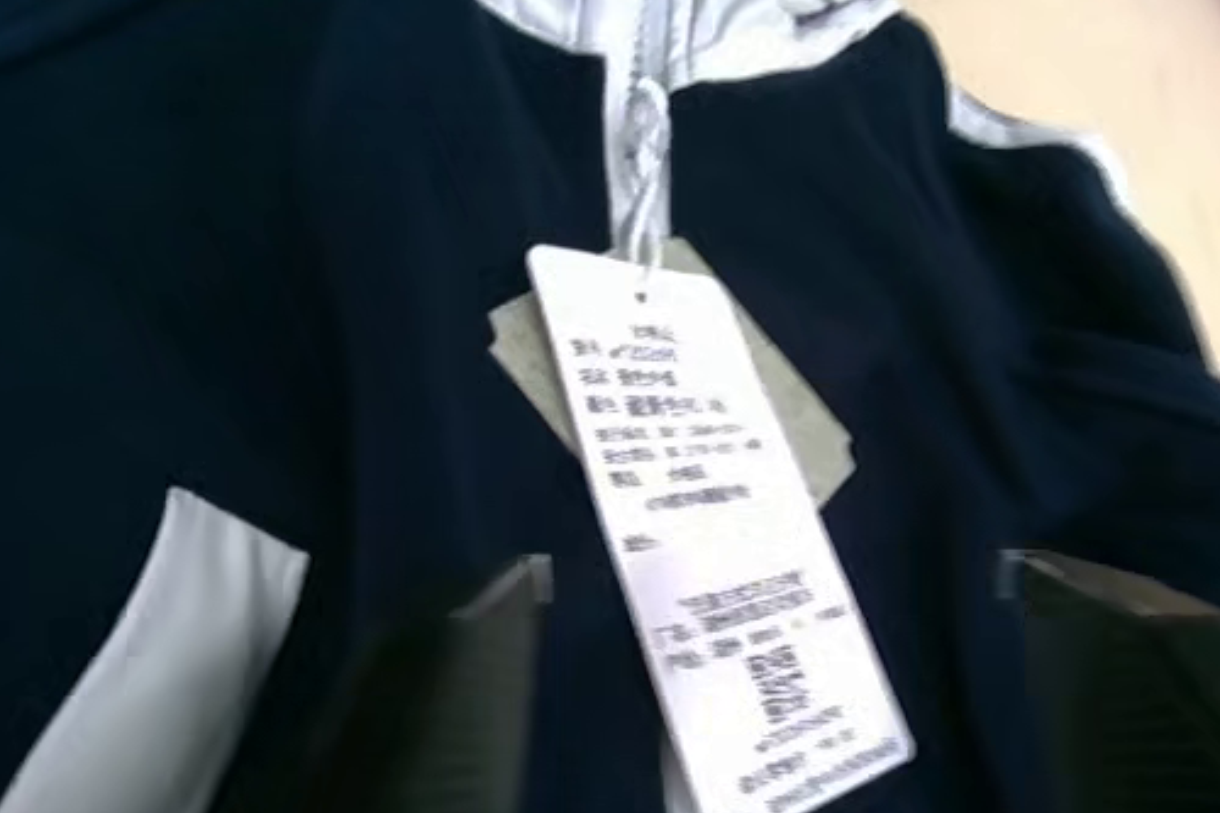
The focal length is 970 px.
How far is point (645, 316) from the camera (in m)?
0.175
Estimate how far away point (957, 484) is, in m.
0.204
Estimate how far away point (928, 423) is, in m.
0.213
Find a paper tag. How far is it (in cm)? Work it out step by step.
Pixel: (774, 694)
Opposite edges: (597, 256), (818, 807)
Size in pixels = sqrt((818 - 597)**2 + (807 - 256)**2) = 594 px
Real size ~ 10.1 cm
Depth = focal length * real size / size in pixels = 970 * 10.1 / 594 = 16.5 cm
